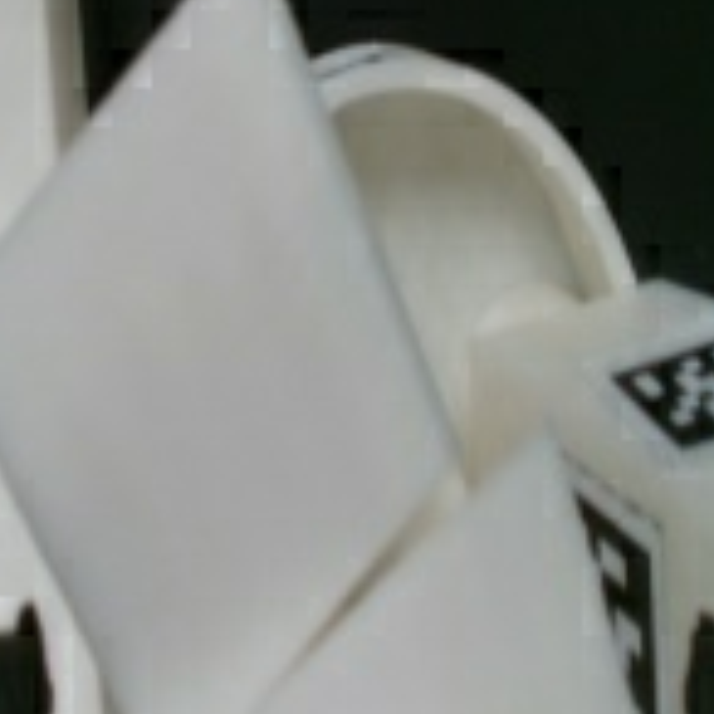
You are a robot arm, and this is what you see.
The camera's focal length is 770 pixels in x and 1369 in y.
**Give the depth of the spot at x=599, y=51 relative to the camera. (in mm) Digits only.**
170

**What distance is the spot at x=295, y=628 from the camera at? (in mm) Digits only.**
76

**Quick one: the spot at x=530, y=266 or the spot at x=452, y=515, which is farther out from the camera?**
spot at x=530, y=266

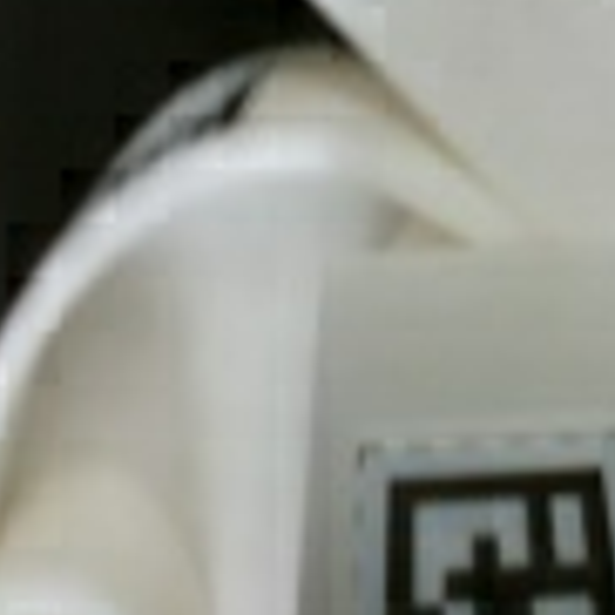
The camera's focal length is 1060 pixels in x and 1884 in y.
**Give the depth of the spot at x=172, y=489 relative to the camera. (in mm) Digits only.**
152

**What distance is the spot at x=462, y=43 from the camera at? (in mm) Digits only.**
113

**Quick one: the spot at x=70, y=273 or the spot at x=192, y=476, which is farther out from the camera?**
spot at x=192, y=476

